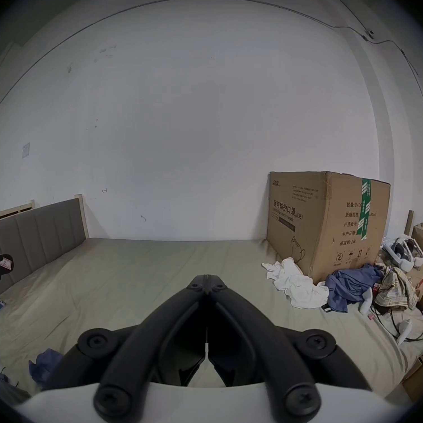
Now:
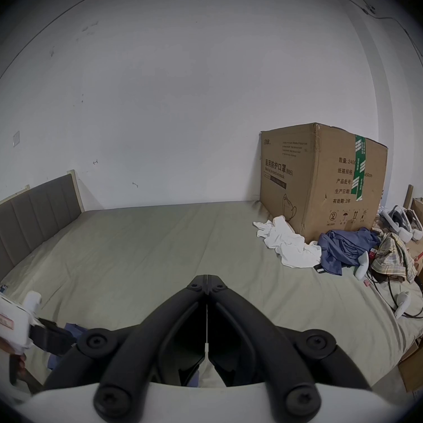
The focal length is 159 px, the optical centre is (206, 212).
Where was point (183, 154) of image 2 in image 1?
[194, 192]
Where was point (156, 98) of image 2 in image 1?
[170, 133]
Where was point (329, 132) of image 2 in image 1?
[339, 179]
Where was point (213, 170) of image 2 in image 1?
[222, 208]
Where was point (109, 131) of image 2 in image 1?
[120, 161]
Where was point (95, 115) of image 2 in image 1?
[108, 142]
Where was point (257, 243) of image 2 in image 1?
[267, 286]
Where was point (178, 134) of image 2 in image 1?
[190, 171]
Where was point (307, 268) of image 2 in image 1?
[315, 308]
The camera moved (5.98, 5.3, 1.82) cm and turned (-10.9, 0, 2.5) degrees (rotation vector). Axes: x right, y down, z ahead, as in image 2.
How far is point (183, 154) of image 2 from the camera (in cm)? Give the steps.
In image 1: (194, 192)
Lens distortion: small
Without the rotation = (194, 192) rotated by (10.9, 0, -2.5) degrees = (192, 161)
Parallax in x = 192 − 183 = 9 px, too small to triangulate
Depth ≈ 103.0 cm
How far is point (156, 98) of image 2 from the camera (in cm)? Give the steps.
In image 1: (170, 133)
Lens distortion: too large to triangulate
Depth ≈ 86.6 cm
